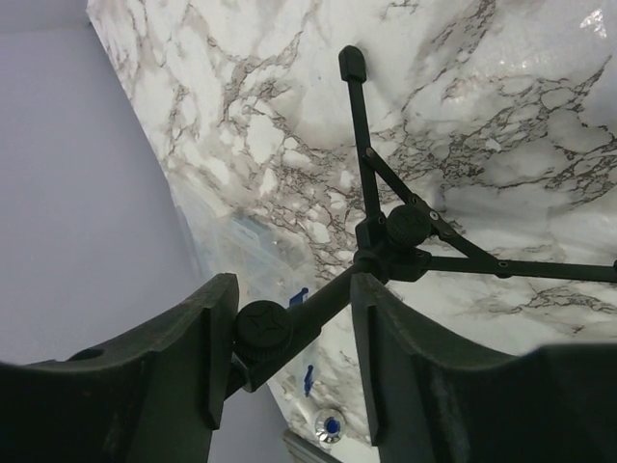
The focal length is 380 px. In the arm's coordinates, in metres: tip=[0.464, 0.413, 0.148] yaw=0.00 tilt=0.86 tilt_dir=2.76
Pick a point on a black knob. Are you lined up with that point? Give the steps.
Black knob: at (262, 325)
Where the gripper would land, going straight down: (295, 283)
Offset right in the image ≈ 0.006 m (measured in the arm's xy plane; from this camera angle, the point appears left of the landing spot)
Offset up in the image ≈ -0.003 m
Image right, in the arm's axes = (cos(yaw), sin(yaw)) = (cos(0.00), sin(0.00)) = (1.000, 0.000)
Image up, in the arm's axes = (-sin(yaw), cos(yaw)) = (0.000, 1.000)
Move = offset right · image right + offset up · image up = 0.006 · (1.000, 0.000) + (-0.003) · (0.000, 1.000) = (0.006, -0.003) m
Goal = tip + move = (0.464, 0.413) + (0.006, -0.003) = (0.470, 0.410) m
Distance to move = √(0.006² + (-0.003)²) = 0.007 m
Lined up (within 0.02 m)? 0.007 < 0.02, so yes
